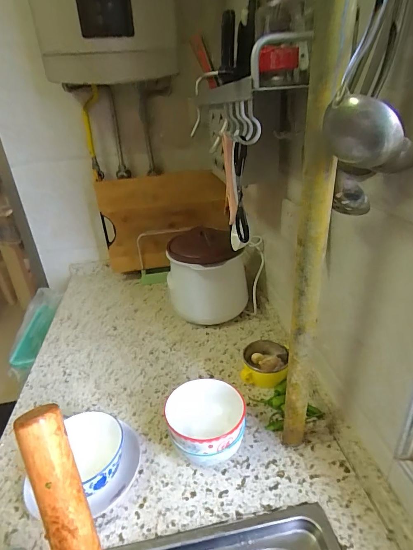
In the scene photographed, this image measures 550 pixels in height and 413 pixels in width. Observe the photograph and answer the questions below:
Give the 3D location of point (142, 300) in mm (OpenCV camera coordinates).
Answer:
(-191, 77, 990)

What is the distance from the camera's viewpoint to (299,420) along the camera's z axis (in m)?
0.51

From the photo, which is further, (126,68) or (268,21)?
(126,68)

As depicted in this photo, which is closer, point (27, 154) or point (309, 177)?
point (309, 177)

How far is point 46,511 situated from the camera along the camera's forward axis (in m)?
0.23

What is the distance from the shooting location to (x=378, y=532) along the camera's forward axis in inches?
17.14

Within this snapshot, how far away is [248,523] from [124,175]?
91.4cm

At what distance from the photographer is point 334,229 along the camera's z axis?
0.57 meters

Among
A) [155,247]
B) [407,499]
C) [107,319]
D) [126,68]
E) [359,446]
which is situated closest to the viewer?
[407,499]

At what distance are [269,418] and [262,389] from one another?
2.73 inches

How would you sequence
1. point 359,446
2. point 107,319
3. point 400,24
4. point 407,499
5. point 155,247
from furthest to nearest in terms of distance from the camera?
point 155,247
point 107,319
point 359,446
point 407,499
point 400,24

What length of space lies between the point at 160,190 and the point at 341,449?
759 millimetres

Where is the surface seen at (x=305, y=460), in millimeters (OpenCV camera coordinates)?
(159, 299, 531)

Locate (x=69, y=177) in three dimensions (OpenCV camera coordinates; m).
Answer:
(-0.415, -0.295, 1.002)

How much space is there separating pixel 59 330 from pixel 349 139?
0.83m

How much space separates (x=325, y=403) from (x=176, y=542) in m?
0.32

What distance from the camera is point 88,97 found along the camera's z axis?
928mm

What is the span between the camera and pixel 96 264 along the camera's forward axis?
46.15 inches

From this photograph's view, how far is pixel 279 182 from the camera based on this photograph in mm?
725

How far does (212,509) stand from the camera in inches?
18.66

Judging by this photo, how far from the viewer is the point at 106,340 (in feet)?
2.76

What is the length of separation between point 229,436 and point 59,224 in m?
0.91

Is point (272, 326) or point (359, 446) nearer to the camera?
point (359, 446)
